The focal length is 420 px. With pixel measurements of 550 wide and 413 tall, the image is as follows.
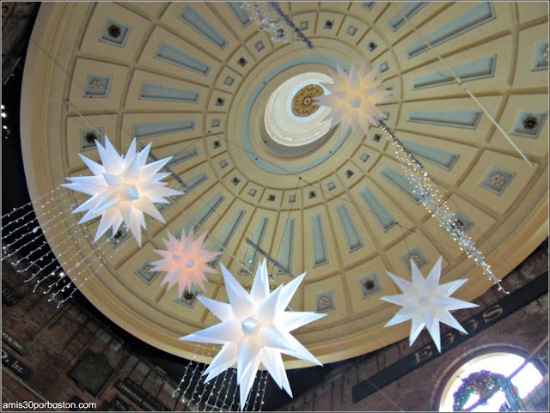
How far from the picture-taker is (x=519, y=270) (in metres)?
10.9

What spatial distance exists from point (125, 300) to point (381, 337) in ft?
25.9

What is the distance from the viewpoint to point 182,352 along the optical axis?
513 inches

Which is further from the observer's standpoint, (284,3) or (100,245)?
(100,245)

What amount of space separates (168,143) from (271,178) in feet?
10.9

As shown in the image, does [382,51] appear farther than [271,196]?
No

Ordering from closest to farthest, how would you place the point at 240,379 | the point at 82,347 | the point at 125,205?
the point at 240,379
the point at 125,205
the point at 82,347

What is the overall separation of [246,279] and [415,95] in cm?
770

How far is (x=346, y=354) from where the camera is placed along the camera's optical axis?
41.3ft

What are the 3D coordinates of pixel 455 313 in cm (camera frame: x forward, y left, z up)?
(1159, -499, -298)

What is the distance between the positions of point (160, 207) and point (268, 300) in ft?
25.4

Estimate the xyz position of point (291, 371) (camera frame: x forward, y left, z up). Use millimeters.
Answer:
(13836, -555, -5463)

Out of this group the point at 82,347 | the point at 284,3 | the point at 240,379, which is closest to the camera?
the point at 240,379

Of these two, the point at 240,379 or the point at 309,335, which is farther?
the point at 309,335

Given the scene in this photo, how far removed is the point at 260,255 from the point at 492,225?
23.0 ft

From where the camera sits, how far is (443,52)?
10.6 metres

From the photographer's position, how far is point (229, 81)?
11.9 metres

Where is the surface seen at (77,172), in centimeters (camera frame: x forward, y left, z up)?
(1162, 549, 96)

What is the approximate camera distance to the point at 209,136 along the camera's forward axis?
494 inches

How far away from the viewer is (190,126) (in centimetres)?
1229

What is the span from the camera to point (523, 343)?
9.77 meters

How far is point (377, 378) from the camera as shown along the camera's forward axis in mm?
11953

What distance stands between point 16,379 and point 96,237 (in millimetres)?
5302
